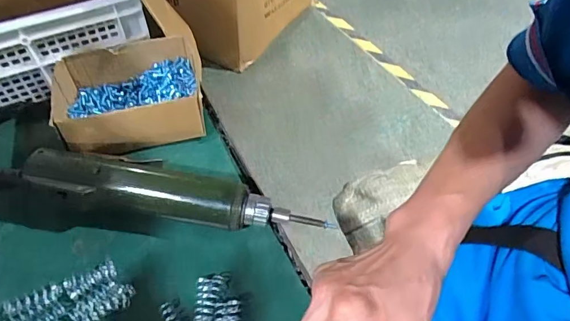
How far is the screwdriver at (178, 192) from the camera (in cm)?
36.6
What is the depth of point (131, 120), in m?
0.403
